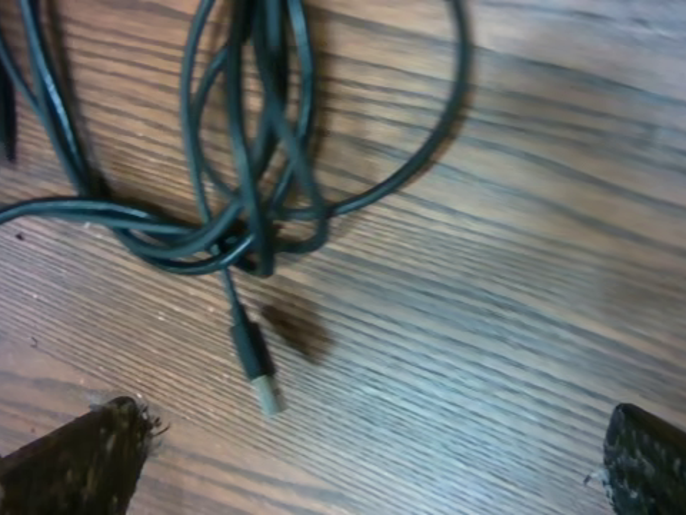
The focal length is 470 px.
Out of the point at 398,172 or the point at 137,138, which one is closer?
the point at 398,172

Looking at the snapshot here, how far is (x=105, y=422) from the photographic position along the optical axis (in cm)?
8.5

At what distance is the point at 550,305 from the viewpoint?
12.2 cm

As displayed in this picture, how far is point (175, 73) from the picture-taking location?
153 millimetres

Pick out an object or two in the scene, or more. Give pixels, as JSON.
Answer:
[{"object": "cables", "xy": [247, 235]}]

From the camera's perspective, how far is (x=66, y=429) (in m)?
0.081

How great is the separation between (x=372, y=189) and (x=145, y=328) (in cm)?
11.3

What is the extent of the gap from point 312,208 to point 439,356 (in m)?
0.059

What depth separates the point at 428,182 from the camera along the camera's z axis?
0.419 feet

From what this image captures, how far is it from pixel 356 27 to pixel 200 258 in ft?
0.299

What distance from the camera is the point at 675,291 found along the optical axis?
108 millimetres

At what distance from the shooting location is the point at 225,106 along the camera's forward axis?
0.450 ft

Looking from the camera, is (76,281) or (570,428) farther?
(76,281)

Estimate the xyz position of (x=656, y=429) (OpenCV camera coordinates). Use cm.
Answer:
(5.5, 3.0, 7.6)

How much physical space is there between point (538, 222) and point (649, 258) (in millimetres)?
28

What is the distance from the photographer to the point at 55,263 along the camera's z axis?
0.202m

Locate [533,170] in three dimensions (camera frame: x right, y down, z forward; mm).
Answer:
(49, -22, 115)

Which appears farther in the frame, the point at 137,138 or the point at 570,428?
the point at 137,138
